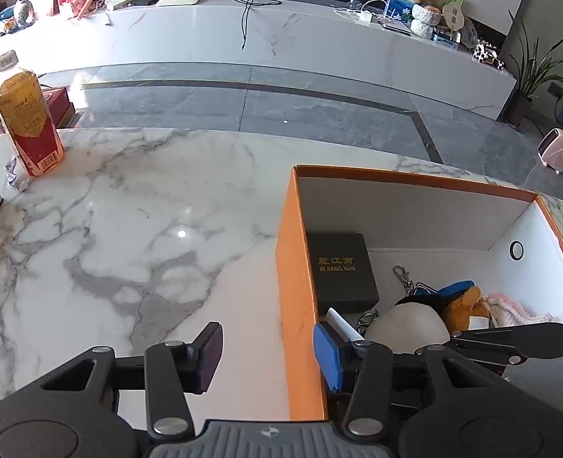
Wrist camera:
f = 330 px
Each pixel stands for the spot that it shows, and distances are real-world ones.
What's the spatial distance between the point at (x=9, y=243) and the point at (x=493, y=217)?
around 22.3 inches
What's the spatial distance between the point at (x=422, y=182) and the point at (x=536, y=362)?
around 7.2 inches
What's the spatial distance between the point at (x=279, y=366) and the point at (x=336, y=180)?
around 6.4 inches
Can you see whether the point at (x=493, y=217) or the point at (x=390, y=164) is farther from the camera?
the point at (x=390, y=164)
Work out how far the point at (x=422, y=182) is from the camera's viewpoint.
around 10.7 inches
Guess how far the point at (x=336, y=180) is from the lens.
around 10.4 inches
